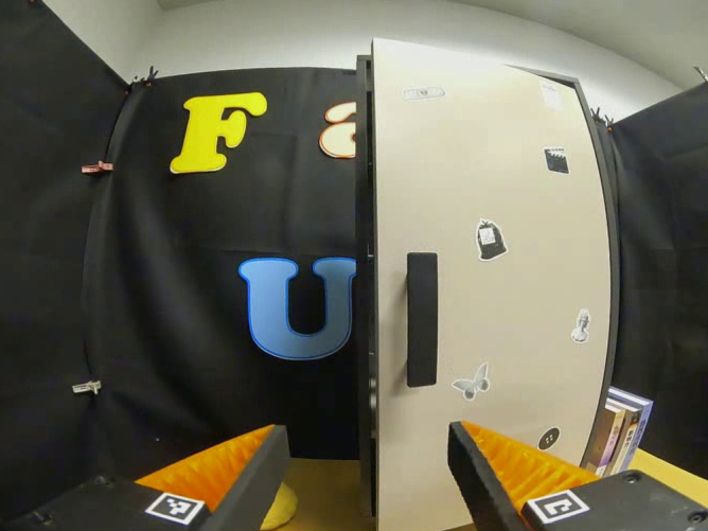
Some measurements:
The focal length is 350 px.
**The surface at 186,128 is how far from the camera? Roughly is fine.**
89 centimeters

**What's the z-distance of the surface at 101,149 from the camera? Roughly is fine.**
81 centimeters

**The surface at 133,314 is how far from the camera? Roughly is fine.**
82 centimeters

